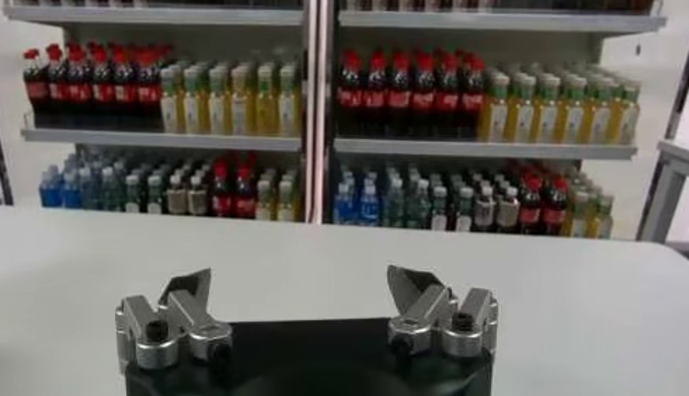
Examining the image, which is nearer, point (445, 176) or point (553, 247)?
point (553, 247)

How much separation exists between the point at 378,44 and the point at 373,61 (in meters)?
0.224

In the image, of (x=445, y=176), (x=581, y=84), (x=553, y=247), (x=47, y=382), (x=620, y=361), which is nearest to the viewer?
(x=47, y=382)

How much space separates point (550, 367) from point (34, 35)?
2350mm

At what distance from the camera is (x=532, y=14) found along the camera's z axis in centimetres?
130.6

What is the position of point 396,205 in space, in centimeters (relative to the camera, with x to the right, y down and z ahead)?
(15.8, 2.5, 146.6)

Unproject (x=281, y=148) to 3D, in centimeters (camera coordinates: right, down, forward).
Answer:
(-19.6, -15.2, 142.3)

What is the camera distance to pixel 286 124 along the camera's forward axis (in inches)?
55.59

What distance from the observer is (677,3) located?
1.383 m

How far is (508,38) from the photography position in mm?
1634

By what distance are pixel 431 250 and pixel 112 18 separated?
123.3 cm

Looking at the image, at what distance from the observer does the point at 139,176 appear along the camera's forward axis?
149.9 cm

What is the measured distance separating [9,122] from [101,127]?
1043 mm

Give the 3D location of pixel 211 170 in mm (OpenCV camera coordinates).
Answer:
(-457, -93, 1563)

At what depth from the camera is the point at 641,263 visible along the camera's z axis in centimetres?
57.0

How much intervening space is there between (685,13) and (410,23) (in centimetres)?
77.1

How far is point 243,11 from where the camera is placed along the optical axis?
1.306 meters

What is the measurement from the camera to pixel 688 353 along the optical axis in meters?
0.417

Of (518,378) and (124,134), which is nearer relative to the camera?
(518,378)

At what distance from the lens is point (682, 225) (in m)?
2.236

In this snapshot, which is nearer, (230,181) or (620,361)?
(620,361)

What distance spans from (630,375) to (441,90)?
1109 millimetres

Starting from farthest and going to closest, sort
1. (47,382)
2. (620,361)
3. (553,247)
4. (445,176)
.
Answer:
(445,176), (553,247), (620,361), (47,382)
